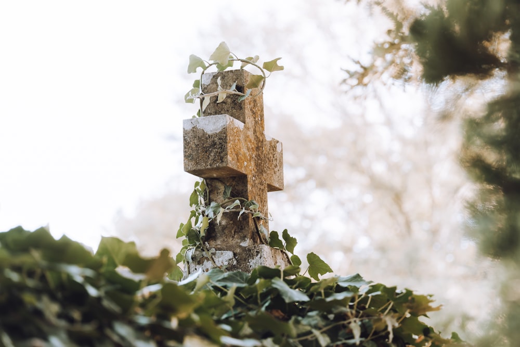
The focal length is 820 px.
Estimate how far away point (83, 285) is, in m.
1.22
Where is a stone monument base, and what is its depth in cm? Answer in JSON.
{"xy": [236, 260], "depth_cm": 182.0}
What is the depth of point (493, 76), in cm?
150.8
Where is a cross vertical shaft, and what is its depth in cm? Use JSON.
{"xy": [233, 162], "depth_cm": 180.7}
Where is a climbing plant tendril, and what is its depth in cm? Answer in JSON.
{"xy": [221, 65], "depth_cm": 194.6}
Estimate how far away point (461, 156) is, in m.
1.50
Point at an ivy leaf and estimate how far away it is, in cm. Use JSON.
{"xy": [352, 281], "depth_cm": 157.3}
